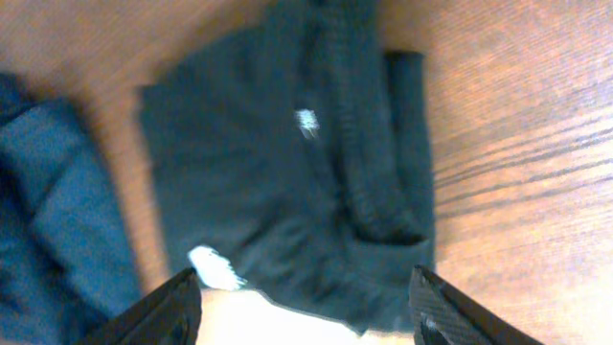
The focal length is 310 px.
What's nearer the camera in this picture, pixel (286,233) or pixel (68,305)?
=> pixel (286,233)
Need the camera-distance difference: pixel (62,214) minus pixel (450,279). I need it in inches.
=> 2.3
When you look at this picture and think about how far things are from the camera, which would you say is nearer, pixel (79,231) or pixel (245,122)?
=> pixel (245,122)
